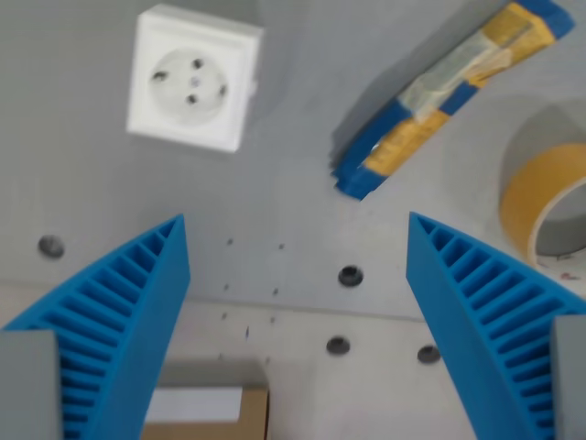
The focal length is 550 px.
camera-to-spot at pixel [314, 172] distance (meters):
0.366
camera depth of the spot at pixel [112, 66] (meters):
0.337
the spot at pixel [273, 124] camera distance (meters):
0.352
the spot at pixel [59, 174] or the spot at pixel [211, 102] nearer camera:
spot at pixel [211, 102]
